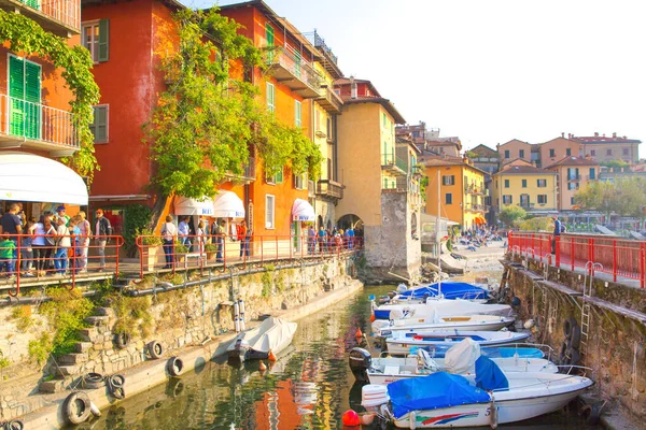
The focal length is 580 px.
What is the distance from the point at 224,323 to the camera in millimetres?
21797

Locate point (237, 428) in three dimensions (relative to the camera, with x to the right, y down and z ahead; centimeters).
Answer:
(-197, 491, 1344)

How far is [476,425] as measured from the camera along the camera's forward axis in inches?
531

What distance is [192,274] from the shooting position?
20.3 meters

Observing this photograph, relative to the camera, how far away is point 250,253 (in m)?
29.8

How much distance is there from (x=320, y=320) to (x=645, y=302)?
17644 millimetres

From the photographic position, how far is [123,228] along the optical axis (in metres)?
23.8

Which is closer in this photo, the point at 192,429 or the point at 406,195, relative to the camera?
the point at 192,429

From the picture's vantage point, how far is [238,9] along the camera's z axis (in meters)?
30.7

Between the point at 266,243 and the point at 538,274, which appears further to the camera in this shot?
the point at 266,243

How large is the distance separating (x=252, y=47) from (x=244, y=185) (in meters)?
6.99

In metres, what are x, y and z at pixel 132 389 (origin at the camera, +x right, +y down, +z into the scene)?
(-4.92, 4.53, 15.15)

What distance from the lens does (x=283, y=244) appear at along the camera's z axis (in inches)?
1357

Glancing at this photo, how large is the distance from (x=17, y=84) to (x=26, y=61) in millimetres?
803

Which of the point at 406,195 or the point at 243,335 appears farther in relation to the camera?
the point at 406,195

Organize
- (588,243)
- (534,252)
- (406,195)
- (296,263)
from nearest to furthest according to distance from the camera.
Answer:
(588,243) < (534,252) < (296,263) < (406,195)

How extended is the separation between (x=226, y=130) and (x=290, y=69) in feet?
32.4

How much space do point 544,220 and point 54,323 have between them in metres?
75.1

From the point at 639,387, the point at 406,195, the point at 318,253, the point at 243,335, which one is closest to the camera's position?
the point at 639,387

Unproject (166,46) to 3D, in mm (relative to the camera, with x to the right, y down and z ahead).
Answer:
(-6530, -7023, 24375)

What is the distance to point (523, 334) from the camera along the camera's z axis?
20078mm

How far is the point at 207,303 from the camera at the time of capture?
20.9m

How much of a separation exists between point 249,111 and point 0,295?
1607cm
